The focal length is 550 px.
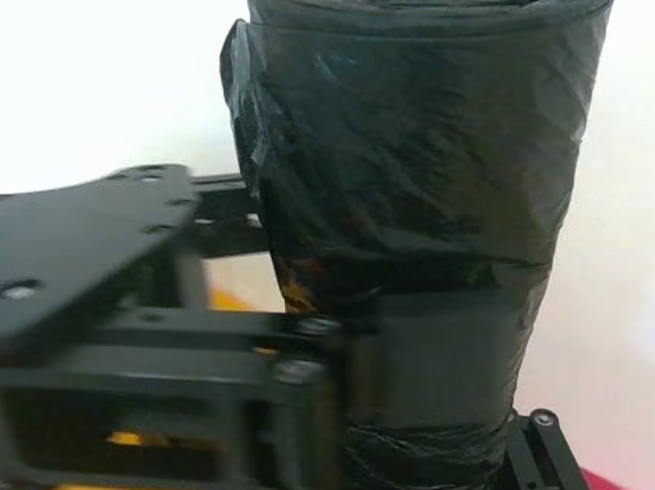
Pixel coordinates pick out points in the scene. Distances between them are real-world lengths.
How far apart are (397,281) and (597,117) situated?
14.8cm

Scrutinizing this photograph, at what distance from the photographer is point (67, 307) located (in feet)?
0.247

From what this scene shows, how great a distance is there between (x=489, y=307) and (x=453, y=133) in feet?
0.101

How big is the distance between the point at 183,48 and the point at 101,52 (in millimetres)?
88

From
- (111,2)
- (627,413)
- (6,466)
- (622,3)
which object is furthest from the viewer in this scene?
(111,2)

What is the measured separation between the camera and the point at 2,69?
1.552ft

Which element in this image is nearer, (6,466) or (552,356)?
(6,466)

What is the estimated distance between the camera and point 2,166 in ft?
1.841

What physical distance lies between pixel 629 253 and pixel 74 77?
378 mm

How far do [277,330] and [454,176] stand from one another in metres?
0.034

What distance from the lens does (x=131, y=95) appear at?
1.206 ft

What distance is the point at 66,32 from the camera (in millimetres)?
390

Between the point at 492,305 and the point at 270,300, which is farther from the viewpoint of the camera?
the point at 270,300

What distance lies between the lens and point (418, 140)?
72 mm

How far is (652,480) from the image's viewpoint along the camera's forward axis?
23.1 centimetres

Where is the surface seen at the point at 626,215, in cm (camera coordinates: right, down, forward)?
(11.3, -1.1, 19.9)

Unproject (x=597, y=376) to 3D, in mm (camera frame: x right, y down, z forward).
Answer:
(119, 58, 232)

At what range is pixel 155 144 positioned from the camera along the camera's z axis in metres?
0.370

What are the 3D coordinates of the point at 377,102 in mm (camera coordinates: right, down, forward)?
(7, -18, 71)

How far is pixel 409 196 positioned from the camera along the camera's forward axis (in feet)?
0.254

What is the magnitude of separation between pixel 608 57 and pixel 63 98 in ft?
1.262

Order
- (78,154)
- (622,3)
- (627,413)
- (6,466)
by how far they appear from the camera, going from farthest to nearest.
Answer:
1. (78,154)
2. (627,413)
3. (622,3)
4. (6,466)

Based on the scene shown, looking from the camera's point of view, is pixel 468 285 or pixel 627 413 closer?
pixel 468 285
